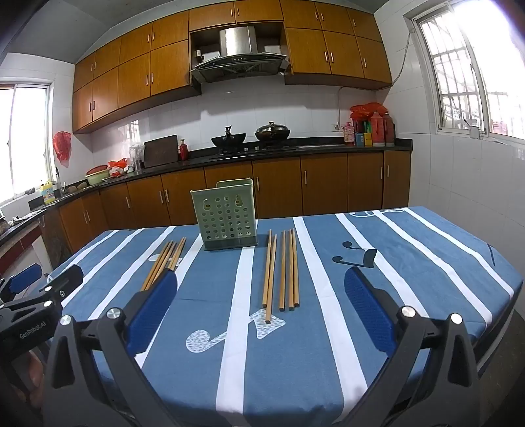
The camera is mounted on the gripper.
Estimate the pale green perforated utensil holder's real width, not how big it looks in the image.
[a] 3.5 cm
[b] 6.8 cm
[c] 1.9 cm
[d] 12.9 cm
d
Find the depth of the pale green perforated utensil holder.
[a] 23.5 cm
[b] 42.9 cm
b
